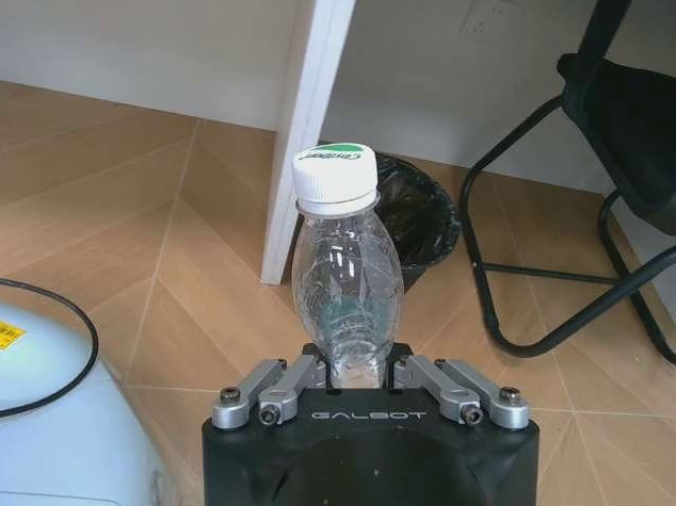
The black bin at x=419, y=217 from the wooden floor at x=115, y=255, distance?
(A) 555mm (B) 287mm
(A)
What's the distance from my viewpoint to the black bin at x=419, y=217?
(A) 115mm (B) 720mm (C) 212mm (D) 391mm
(B)
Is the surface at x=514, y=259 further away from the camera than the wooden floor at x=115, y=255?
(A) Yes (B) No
(A)
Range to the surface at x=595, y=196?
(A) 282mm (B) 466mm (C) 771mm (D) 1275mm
(D)
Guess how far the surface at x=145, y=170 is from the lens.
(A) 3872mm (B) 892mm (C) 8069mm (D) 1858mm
(B)
